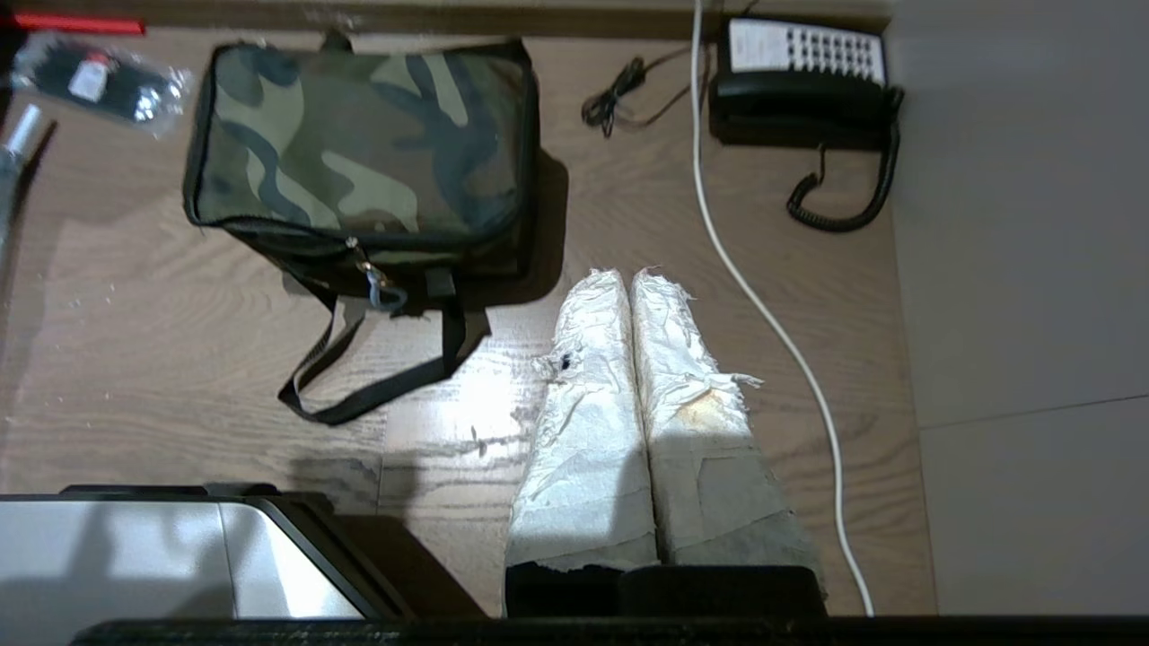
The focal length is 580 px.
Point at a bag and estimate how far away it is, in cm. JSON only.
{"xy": [364, 151], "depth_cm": 54.1}
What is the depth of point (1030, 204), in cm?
49.6
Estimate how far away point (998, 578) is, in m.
0.524
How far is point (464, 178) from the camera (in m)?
0.542
